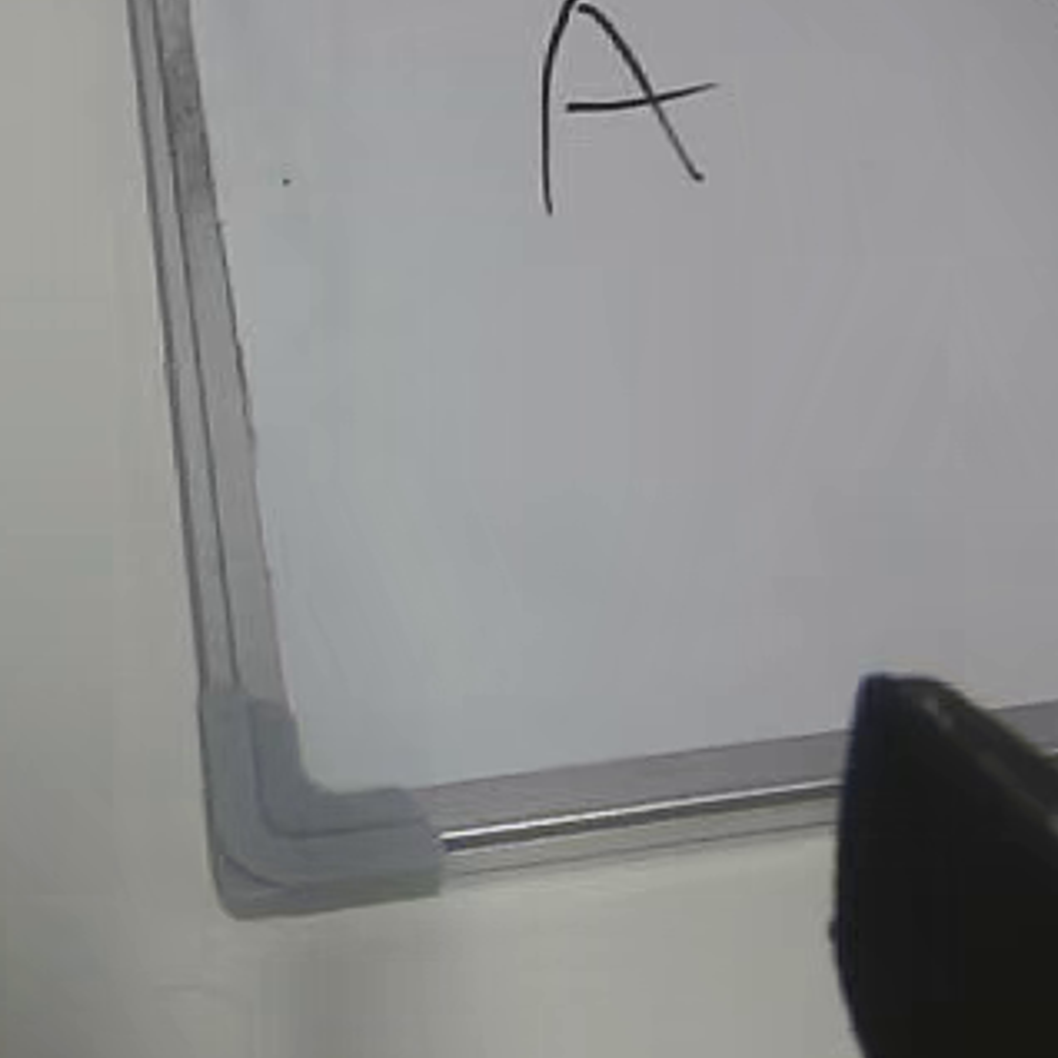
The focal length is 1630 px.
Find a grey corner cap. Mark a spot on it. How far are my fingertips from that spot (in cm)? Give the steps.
Where the fingertips would meet: pixel (363, 845), depth ≈ 12.0 cm
Grey corner cap: pixel (301, 850), depth ≈ 34.8 cm
Forward = object depth − fingertip depth = 34.8 − 12.0 = 22.8 cm
Right of the fingertips ≈ -0.8 cm
Down from the fingertips ≈ 6.8 cm
Straight-line distance = √(forward² + right² + down²) = √(22.8² + (-0.8)² + 6.8²) = 23.8 cm
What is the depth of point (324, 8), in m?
0.52
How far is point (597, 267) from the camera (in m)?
0.45
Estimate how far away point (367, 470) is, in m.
0.41
